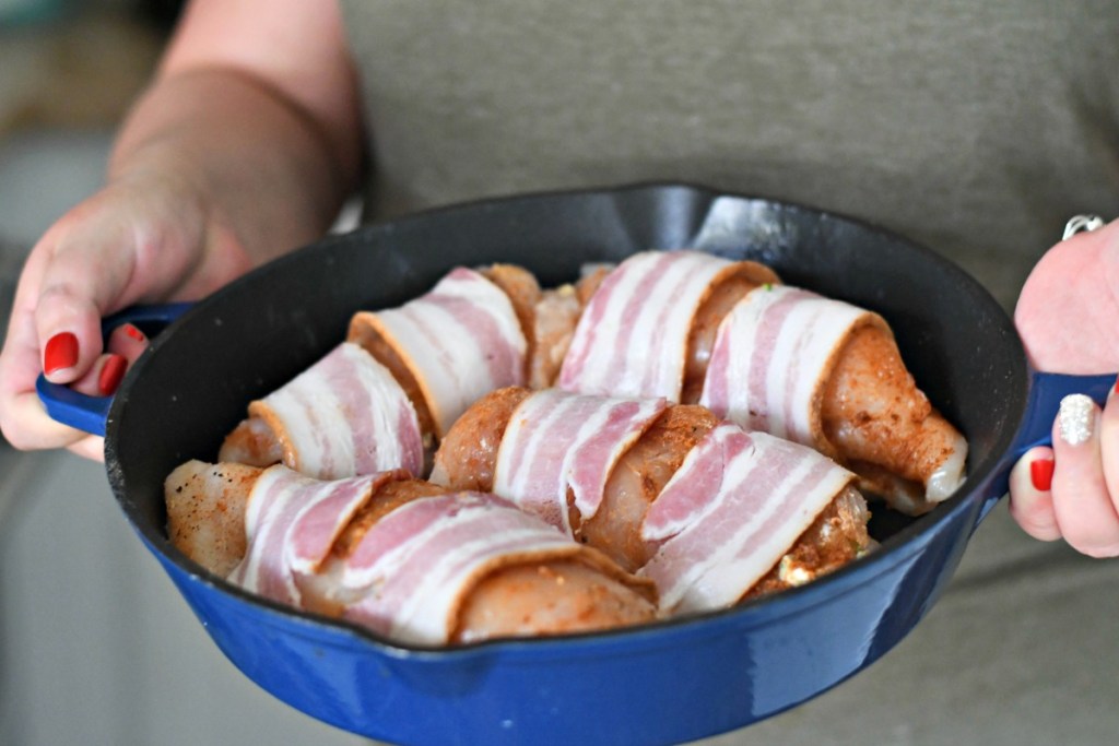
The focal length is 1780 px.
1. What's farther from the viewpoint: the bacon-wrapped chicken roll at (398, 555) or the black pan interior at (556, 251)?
The black pan interior
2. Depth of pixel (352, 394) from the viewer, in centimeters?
54.8 cm
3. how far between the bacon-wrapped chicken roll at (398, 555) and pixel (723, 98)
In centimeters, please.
25.0 cm
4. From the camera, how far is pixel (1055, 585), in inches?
25.7 in
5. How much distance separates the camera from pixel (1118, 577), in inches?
25.7 in
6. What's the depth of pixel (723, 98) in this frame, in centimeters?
63.6 cm
